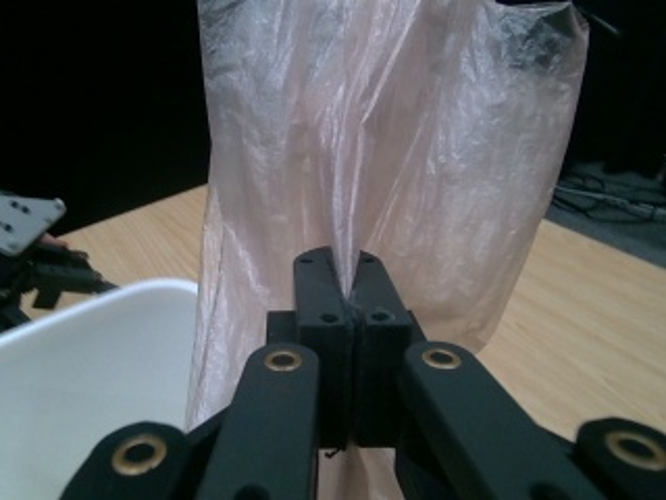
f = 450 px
Q1. Looking at this photo, what's the depth of the point at (38,330)? A rough figure will do.
A1. 19 centimeters, roughly.

Q2. In this picture, how far from the camera is the point at (554,303)? A rough figure will do.
A2. Roughly 44 centimeters.

Q3. Please give distance of the point at (552,407) from the point at (477,378). A rough figure will do.
A3. Straight line: 33 centimeters.

Q4. Checking: how far is the point at (140,219) from my camera right now? A rough figure will do.
A4. 55 centimeters or so.

Q5. How far does the point at (552,407) lie from the point of view of this shot? A rough figure will do.
A5. Maybe 35 centimeters.

Q6. Work out whether the point at (240,294) or the point at (413,369) is the more distant one.
A6. Probably the point at (240,294).

